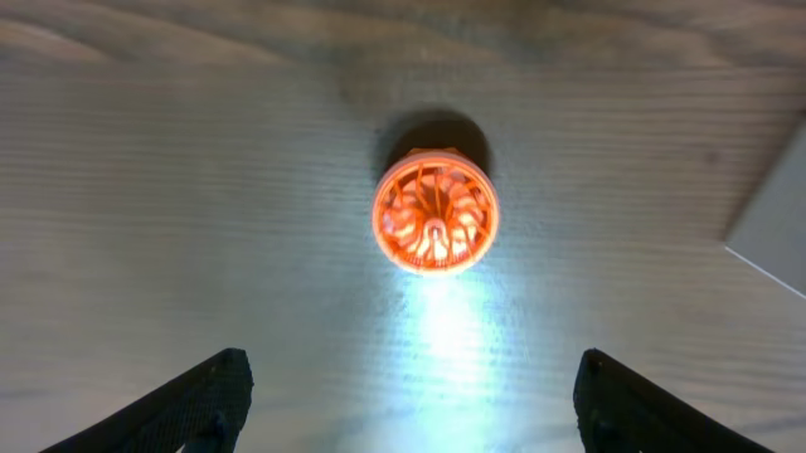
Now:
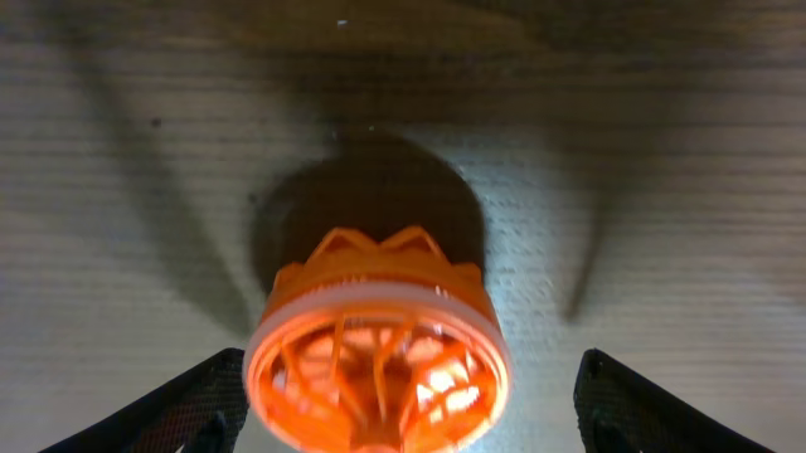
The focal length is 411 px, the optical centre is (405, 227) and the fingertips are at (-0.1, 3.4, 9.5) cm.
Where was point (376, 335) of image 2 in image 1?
[435, 179]
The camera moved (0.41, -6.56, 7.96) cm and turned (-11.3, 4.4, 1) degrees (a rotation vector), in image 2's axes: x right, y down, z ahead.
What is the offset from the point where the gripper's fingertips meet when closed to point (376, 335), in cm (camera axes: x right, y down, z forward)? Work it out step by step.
In image 1: (435, 179)
Lens distortion: small
With the camera's turn undone = (435, 179) rotated by (11.3, -4.4, -1) degrees = (402, 94)
Parallax in y = 94 − 335 = -241 px
Pixels from centre = 94 − 227 = -133 px
Depth = (focal length × move down − pixels from centre × move ahead) ÷ parallax = (411 × (-6.56) − (-133) × 7.96) ÷ (-241) = (-2696.16 − (-1058.68)) ÷ (-241) = -1637.48 ÷ (-241) = 6.8 cm
Right of the camera = (x − centre x) × depth ÷ focal length = (376 − 405) × 6.8 ÷ 411 = -0.5 cm
Down from the camera = (y − centre y) × depth ÷ focal length = (335 − 227) × 6.8 ÷ 411 = 1.8 cm
Offset = (right, down, depth) − fingertips = (-0.5, 1.8, 6.8) − (-0.1, 3.4, 9.5) = (-0.4, -1.6, -2.7) cm
Between the fingers? no
